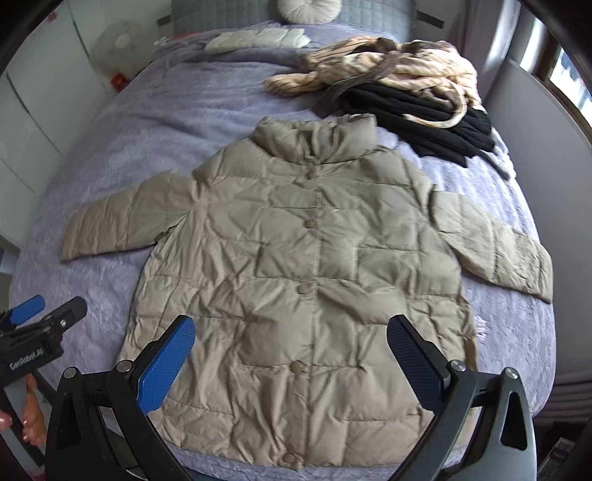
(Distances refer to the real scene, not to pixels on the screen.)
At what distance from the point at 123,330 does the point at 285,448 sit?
0.311 m

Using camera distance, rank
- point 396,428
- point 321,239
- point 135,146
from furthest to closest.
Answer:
point 135,146 > point 321,239 > point 396,428

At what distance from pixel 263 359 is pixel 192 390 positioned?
0.339 feet

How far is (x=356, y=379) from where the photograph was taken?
231mm

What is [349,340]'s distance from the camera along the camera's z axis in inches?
10.21

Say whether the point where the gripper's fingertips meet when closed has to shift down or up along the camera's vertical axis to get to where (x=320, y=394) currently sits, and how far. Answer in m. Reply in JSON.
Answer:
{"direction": "down", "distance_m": 0.124}

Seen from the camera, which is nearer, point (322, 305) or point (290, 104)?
point (322, 305)

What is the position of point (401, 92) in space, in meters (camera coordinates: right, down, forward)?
(0.269, -0.388, 0.407)

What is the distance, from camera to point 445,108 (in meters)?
0.394

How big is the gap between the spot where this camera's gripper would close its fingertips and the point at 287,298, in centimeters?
16.3

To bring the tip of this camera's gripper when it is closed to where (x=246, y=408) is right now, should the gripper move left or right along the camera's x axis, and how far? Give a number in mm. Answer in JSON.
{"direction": "left", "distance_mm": 53}

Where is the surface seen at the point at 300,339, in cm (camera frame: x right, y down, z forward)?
(1.2, 10.5, 26.0)

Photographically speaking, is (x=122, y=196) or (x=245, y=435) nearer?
(x=245, y=435)

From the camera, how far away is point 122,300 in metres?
0.322

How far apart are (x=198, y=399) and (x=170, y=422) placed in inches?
2.34

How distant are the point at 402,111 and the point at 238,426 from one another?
2.140ft

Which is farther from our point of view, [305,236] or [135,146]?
[135,146]

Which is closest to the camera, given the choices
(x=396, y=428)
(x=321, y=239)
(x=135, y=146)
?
(x=396, y=428)

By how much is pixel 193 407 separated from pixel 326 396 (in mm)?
164

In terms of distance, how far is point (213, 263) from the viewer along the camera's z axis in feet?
1.070

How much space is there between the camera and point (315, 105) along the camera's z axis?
495 millimetres

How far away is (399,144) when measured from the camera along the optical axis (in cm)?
43.6

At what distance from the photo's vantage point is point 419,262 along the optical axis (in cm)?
30.3

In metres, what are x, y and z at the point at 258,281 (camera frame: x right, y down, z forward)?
(-0.044, 0.040, 0.306)

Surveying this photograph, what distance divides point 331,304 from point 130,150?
68.4 centimetres

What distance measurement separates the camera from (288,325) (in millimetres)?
267

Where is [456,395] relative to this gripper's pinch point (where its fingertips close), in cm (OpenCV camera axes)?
(5.2, 0.9, -8.2)
